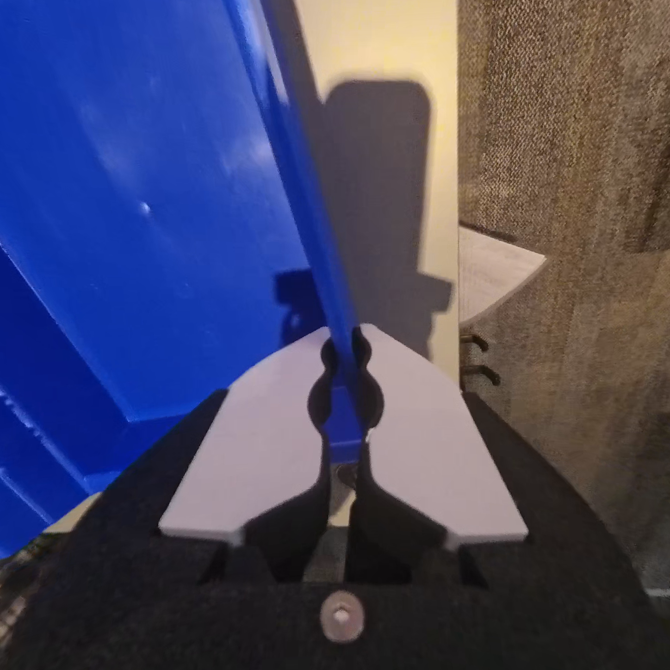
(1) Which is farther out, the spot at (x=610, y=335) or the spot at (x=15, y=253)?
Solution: spot at (x=610, y=335)
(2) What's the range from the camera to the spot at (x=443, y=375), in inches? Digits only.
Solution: 4.0
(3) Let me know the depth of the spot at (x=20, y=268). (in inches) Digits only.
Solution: 8.7
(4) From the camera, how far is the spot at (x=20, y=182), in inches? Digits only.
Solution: 7.9
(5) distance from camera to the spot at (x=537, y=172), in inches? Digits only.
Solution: 32.5
